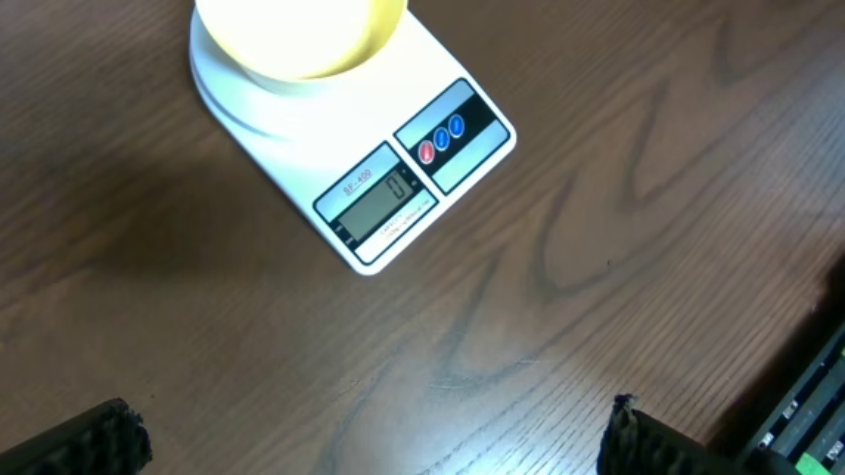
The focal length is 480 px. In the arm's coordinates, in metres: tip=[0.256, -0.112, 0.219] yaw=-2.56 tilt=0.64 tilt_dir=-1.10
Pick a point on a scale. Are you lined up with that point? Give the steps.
Scale: pixel (375, 148)
Spot straight below the gripper: (347, 378)
Error right in the image: about 0.014 m
Error up in the image: about 0.151 m
Image right, in the arm's axes = (cos(yaw), sin(yaw)) = (cos(-2.56), sin(-2.56)) = (-0.836, -0.549)
Image up, in the arm's axes = (-sin(yaw), cos(yaw)) = (0.549, -0.836)
Move = error right * image right + error up * image up = 0.014 * (-0.836, -0.549) + 0.151 * (0.549, -0.836) = (0.071, -0.134) m
Goal = tip + move = (0.256, -0.112) + (0.071, -0.134) = (0.327, -0.246) m
Length of the move = sqrt(0.071^2 + (-0.134)^2) = 0.152 m
Lined up (within 0.02 m)? 0.152 >= 0.02, so no
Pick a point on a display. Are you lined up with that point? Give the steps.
Display: pixel (388, 193)
Spot straight below the gripper: (347, 378)
Error right in the image: about 0.024 m
Error up in the image: about 0.121 m
Image right, in the arm's axes = (cos(yaw), sin(yaw)) = (cos(-2.56), sin(-2.56)) = (-0.836, -0.549)
Image up, in the arm's axes = (-sin(yaw), cos(yaw)) = (0.549, -0.836)
Move = error right * image right + error up * image up = 0.024 * (-0.836, -0.549) + 0.121 * (0.549, -0.836) = (0.046, -0.114) m
Goal = tip + move = (0.256, -0.112) + (0.046, -0.114) = (0.302, -0.226) m
Length of the move = sqrt(0.046^2 + (-0.114)^2) = 0.123 m
Lined up (within 0.02 m)? 0.123 >= 0.02, so no
